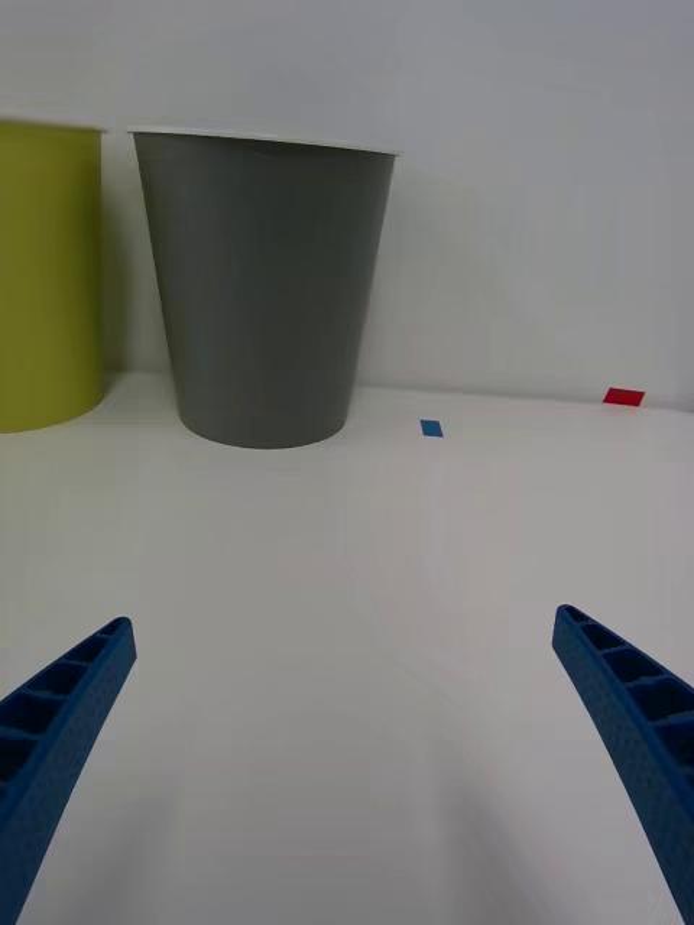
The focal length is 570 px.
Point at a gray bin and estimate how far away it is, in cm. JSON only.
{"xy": [266, 291], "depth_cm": 40.4}
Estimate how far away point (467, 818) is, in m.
0.214
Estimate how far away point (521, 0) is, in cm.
46.8
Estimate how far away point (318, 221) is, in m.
0.387
